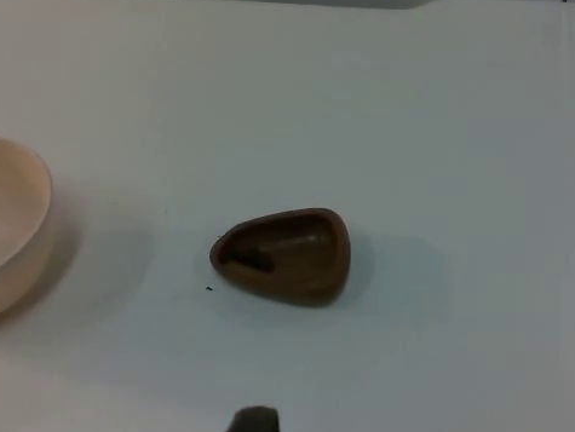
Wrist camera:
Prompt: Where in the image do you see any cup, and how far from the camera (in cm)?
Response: column 285, row 257, 50.1 cm

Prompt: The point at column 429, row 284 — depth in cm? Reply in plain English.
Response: 48.8 cm from the camera.

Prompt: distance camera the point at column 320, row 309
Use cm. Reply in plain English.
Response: Maybe 48.1 cm.

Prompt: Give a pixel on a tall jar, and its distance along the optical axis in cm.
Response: The camera can't see the tall jar from here.

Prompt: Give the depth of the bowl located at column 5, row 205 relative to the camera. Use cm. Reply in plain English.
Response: It's 54.7 cm away.

